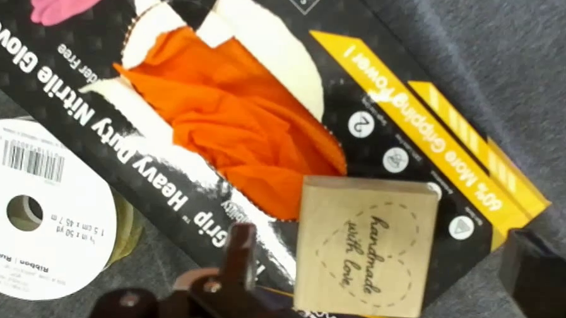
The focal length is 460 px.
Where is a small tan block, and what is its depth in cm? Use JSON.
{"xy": [366, 226], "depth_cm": 18.1}
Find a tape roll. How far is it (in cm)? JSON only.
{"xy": [38, 226], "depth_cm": 24.5}
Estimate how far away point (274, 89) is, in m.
0.183
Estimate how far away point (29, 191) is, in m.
0.239
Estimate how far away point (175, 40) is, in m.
0.180
